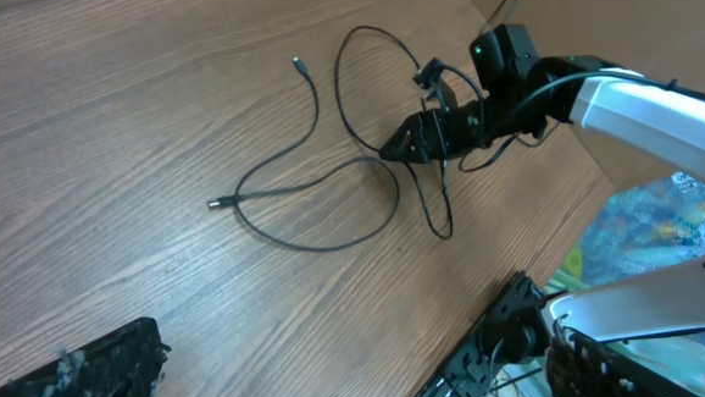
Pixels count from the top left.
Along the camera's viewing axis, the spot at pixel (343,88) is 69.5 cm out.
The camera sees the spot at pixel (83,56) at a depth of 54.0 cm.
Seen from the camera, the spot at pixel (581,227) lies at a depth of 81.7 cm.
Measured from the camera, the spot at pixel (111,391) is 7.9 cm away.
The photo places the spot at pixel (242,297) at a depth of 51.3 cm.
